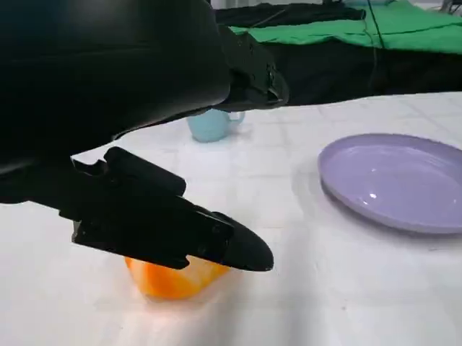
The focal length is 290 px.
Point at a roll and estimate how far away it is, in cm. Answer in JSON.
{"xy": [173, 277], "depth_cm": 22.2}
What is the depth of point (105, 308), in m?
0.238
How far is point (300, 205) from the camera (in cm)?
33.5
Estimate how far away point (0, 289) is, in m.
0.260
